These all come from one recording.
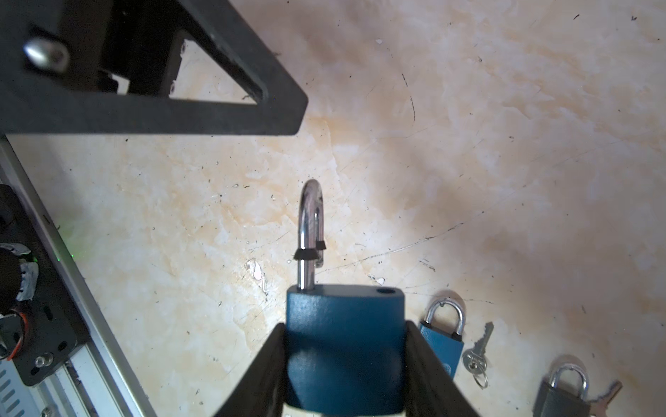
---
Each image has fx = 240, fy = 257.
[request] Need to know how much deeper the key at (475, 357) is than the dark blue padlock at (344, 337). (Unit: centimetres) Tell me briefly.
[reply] About 12.0 cm further away.
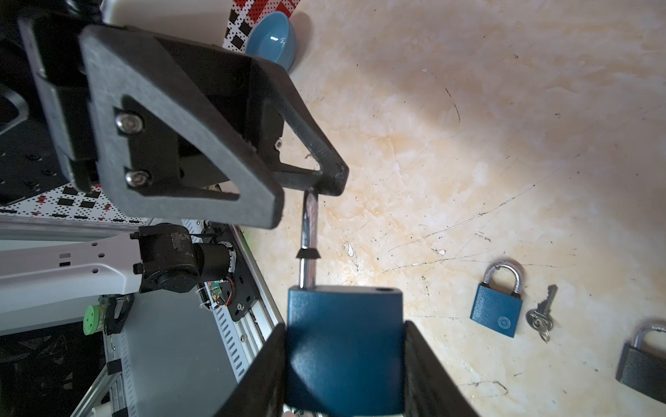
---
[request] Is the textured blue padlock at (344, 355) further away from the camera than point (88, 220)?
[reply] no
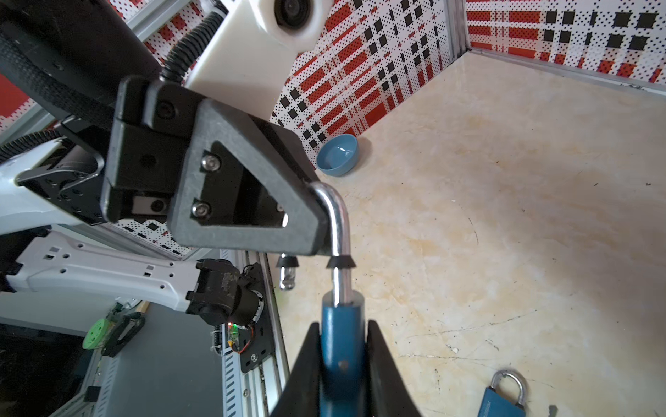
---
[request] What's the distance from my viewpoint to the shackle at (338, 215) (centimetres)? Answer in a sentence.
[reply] The camera is 8.6 cm from the shackle at (338, 215).
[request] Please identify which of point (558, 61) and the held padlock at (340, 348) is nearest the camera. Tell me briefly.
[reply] Going with the held padlock at (340, 348).
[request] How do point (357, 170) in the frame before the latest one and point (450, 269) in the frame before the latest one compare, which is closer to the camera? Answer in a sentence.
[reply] I'd say point (450, 269) in the frame before the latest one.
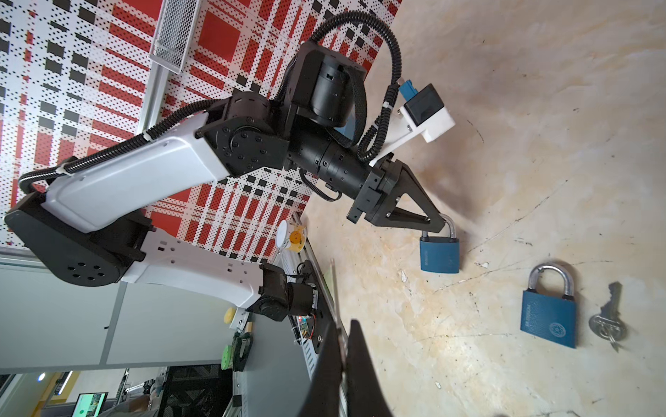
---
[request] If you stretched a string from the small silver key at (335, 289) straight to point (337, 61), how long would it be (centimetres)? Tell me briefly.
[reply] Roughly 33.9 cm.
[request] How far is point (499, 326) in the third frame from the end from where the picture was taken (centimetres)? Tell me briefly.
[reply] Estimated at 22.4 cm.
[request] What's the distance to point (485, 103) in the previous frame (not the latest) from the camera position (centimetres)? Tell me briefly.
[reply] Roughly 50.0 cm.
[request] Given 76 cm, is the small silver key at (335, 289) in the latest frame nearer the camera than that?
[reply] yes
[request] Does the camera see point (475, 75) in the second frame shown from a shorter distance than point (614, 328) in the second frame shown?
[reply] no
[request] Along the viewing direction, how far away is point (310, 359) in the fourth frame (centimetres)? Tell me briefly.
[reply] Close to 46.9 cm.
